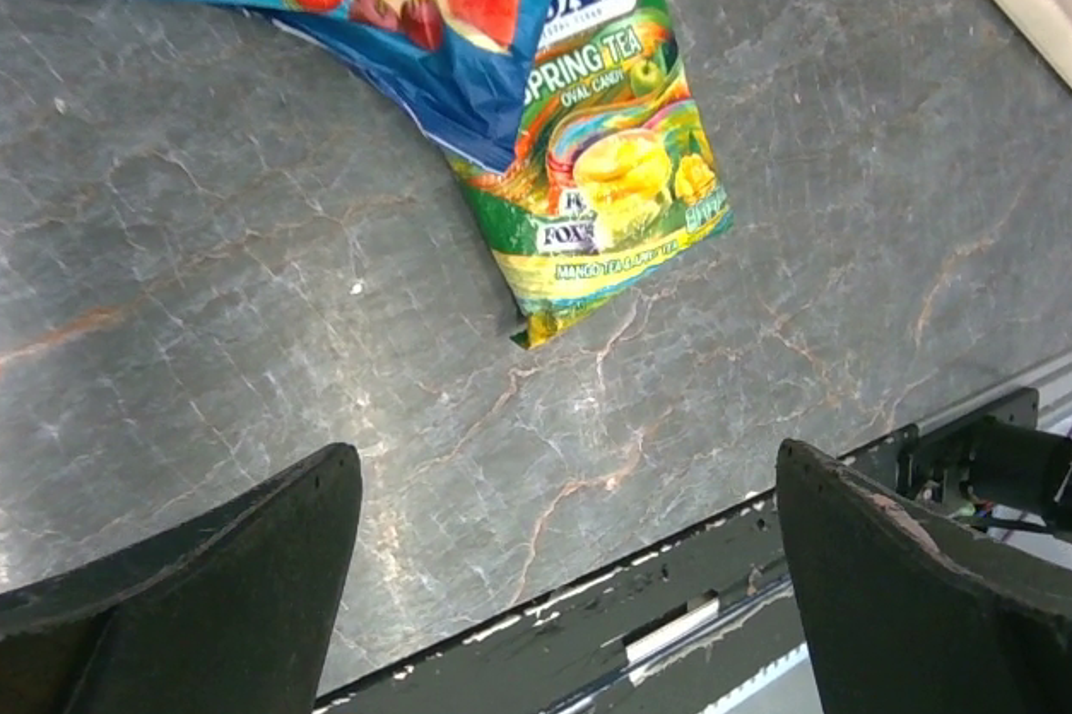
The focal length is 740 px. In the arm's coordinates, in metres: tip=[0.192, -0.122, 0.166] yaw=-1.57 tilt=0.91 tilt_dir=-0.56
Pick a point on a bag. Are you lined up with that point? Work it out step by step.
Bag: pixel (606, 202)
Where the gripper would land if lowered vertically: (329, 358)
Error right in the image ≈ 0.107 m
Error up in the image ≈ 0.059 m
Image right, in the arm's axes = (cos(yaw), sin(yaw)) = (cos(-1.57), sin(-1.57)) = (0.001, -1.000)
Image up, in the arm's axes = (-sin(yaw), cos(yaw)) = (1.000, 0.001)
Move = error right · image right + error up · image up = 0.107 · (0.001, -1.000) + 0.059 · (1.000, 0.001) = (0.059, -0.107) m
Target = tip + move = (0.192, -0.122) + (0.059, -0.107) = (0.251, -0.229) m
Distance to move = √(0.059² + (-0.107)²) = 0.122 m
Lined up (within 0.02 m)? 0.122 ≥ 0.02, so no
